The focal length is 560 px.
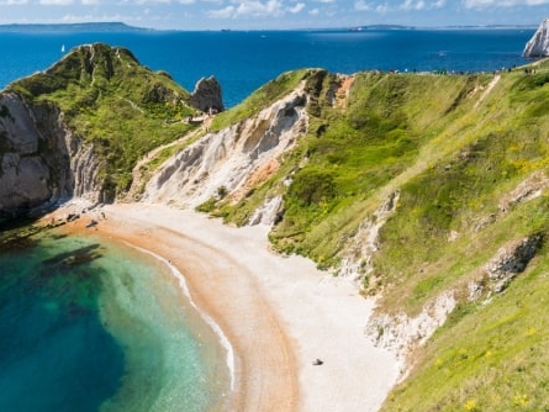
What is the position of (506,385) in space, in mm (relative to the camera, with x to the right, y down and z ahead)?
(11147, 9132, 31378)

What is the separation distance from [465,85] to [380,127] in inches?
499

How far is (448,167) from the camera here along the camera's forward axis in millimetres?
59429

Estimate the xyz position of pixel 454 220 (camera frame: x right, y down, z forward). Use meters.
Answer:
(15.24, 1.44, 55.14)

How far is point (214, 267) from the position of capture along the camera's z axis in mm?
63905

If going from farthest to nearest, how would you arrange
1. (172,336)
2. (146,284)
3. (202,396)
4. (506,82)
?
(506,82) → (146,284) → (172,336) → (202,396)

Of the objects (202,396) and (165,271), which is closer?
(202,396)

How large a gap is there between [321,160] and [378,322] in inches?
1234

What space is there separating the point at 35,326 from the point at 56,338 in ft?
11.6

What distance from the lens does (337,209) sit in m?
67.8

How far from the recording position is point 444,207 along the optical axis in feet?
184

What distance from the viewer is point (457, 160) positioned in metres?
59.9

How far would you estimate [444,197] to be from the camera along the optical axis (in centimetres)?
5683

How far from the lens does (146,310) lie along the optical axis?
55.5m

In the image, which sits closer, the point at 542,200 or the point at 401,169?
the point at 542,200

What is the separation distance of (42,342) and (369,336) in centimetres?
2931

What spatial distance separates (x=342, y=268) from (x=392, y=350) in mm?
13986

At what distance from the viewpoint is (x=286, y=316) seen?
53.3 meters

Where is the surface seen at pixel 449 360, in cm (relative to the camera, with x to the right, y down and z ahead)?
(1032, 972, 3790)

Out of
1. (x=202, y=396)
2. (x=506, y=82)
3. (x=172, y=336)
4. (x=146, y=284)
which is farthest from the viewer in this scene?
(x=506, y=82)

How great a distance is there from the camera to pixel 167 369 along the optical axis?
4652cm

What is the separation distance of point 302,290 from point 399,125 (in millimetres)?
35930
